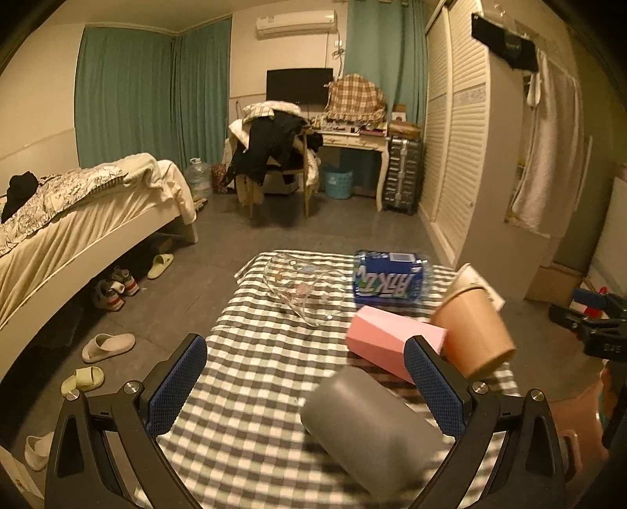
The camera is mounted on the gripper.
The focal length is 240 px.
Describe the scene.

A gripper reaches over a checked cloth holding a grey rounded object, a pink block, a brown cup, a blue-labelled item and some clear plastic or glass. Behind it is a bedroom with a bed on the left, a desk and a chair piled with clothes at the back, and louvred wardrobe doors on the right. Several shoes and slippers lie on the grey floor beside the bed.

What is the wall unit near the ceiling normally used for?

Cooling or heating the room

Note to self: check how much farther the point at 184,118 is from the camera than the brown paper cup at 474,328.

Around 2392 mm

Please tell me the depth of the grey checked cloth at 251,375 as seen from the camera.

Around 231 mm

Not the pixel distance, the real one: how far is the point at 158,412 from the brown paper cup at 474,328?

Around 254 mm

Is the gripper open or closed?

The gripper is open.

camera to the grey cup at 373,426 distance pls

Around 131 mm

